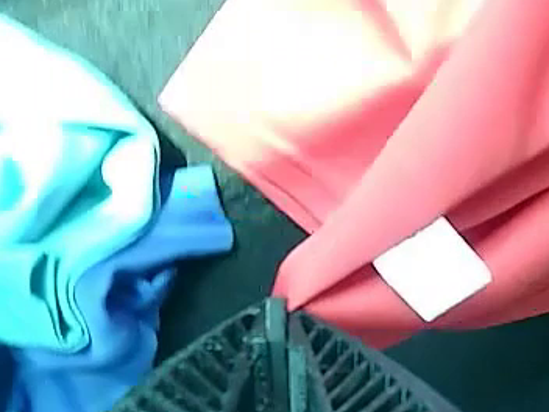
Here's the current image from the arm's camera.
Q1. How far away does pixel (33, 409) sit from the point where this was shot in inches?
A1. 12.1

Q2. What is the distance between the camera and the blue shirt at (97, 375) in inches?
A2. 11.6

Q3. If you stretched a string from pixel (166, 227) straight to pixel (94, 116), how long would it be in inches?
A3. 2.0

Q4. i need the depth for pixel (24, 108)
(in inches)
A4. 11.6

Q5. In this photo, does pixel (347, 348) lie less than 8.5 in from the point the shot was taken from? True or false?
A5. true

Q6. Say how far pixel (347, 348) is from pixel (170, 163). (in inches)
A6. 7.6

Q7. Give me the direct distance from the blue shirt at (97, 375) to pixel (284, 223). (in inches)
A7. 3.8

